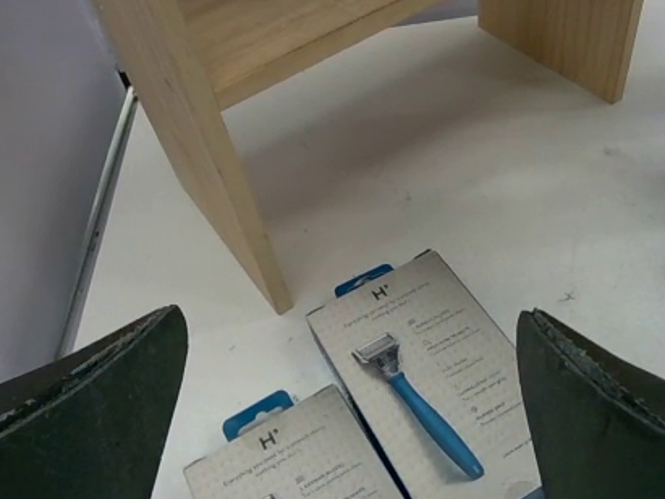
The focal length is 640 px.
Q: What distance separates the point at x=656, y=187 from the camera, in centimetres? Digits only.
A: 53.1
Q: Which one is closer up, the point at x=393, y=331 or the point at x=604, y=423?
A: point at x=604, y=423
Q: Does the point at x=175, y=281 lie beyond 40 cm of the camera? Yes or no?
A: Yes
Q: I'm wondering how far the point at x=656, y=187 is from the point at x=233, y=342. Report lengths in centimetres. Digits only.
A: 38.0
